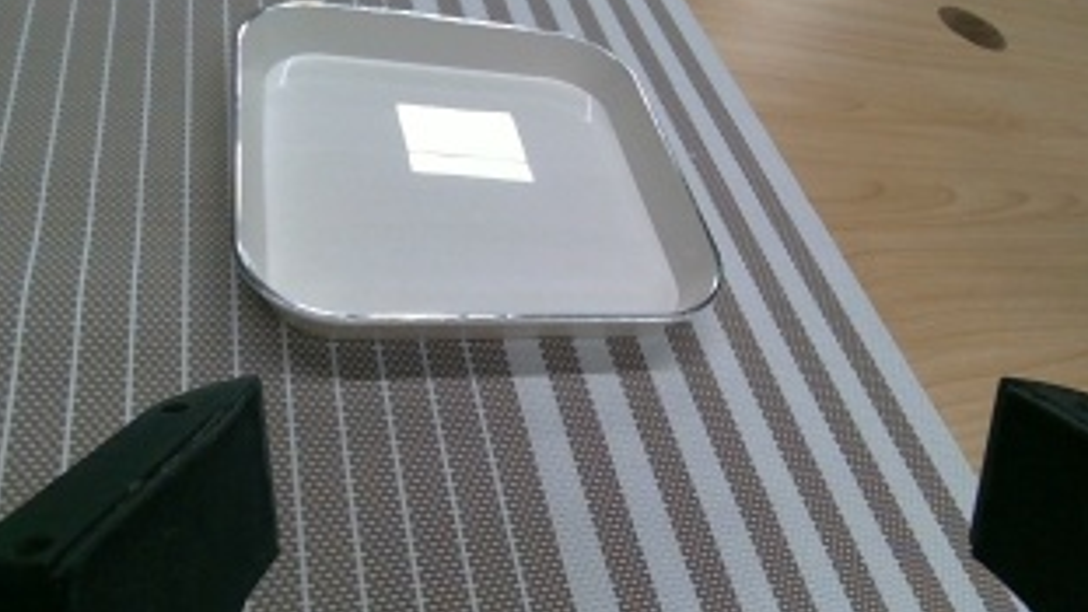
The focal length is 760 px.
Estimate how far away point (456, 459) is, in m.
0.203
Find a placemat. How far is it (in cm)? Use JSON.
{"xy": [624, 575], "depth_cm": 19.6}
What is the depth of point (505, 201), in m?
0.268
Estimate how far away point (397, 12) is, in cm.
28.9
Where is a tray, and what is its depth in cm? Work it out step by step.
Location: (467, 204)
Edges: (236, 169), (676, 169)
Size in the image = 676 - 236 = 440 px
Physical size ~ 15.2 cm
Depth = focal length * physical size / size in the image = 760 * 15.2 / 440 = 26.3 cm
